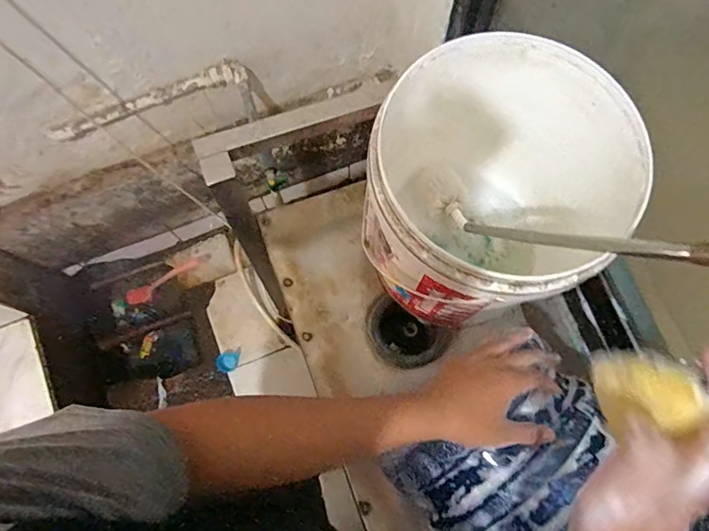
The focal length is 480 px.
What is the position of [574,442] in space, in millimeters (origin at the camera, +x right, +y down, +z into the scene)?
(228, 183, 472)

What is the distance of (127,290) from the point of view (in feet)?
5.079

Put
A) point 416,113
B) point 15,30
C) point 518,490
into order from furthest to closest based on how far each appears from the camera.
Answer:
1. point 15,30
2. point 416,113
3. point 518,490

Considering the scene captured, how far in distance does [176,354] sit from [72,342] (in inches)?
12.17

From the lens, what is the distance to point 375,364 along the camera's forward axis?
2.490 feet

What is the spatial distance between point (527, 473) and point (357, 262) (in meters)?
0.424

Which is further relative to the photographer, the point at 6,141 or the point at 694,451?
the point at 6,141

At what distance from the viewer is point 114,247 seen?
1364mm

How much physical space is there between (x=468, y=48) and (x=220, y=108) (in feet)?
2.292

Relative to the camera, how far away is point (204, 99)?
1077 millimetres

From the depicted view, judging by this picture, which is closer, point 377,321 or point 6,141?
point 377,321

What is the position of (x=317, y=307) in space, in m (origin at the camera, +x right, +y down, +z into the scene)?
(-0.059, 0.071, 0.770)

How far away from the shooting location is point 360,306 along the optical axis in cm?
76.4

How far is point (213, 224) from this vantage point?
1539mm

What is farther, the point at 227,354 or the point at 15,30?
the point at 227,354

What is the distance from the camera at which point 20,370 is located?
117.5 centimetres

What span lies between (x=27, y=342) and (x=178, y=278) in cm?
46.0

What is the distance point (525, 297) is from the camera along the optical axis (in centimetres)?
50.6

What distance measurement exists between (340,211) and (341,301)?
0.152 meters

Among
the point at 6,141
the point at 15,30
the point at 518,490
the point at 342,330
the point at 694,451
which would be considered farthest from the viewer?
the point at 6,141

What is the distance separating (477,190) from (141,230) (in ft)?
3.168

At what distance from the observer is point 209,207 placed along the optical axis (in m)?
1.338

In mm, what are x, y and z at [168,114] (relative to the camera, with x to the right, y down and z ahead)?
(-403, -323, 1077)
